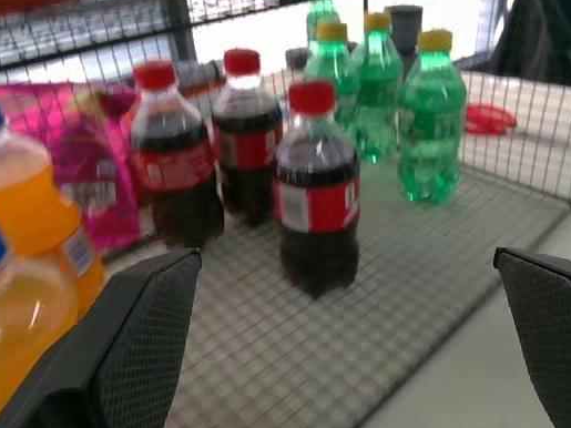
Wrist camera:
**How far is point [544, 403] from where the picture was taken? Report lengths in centimetres.**
8.1 cm.

**Which of point [213, 401] and point [138, 122] is at the greater distance from the camera?**
Point [138, 122].

**Is point [241, 65] more remote from the camera than point [295, 409]? True or false?**
True.

